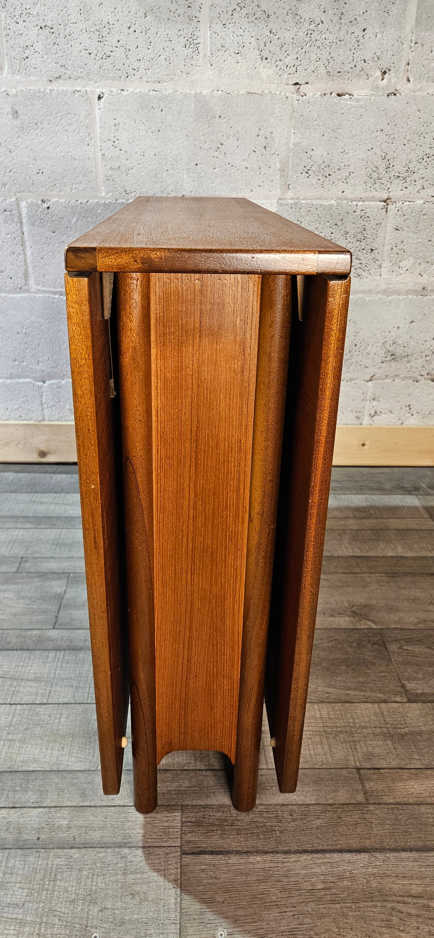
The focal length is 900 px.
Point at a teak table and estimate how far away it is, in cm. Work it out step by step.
Position in the image: (201, 475)
Edge pixels: (206, 198), (234, 803)
Span in pixels = √((234 − 206)² + (803 − 198)²) = 606 px
Actual span ≈ 76.3 cm
Distance from the camera = focal length × actual span / span in pixels = 900 × 76.3 / 606 = 113.3 cm
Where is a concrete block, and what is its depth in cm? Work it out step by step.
Position in the image: (193, 144)
Edge pixels: (100, 140), (286, 145)
Span in pixels = √((286 − 100)² + (145 − 140)²) = 186 px
Actual span ≈ 44.2 cm
Distance from the camera = focal length × actual span / span in pixels = 900 × 44.2 / 186 = 213.9 cm
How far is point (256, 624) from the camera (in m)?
1.225
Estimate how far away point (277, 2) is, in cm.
203.4
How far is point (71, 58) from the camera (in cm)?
207.4
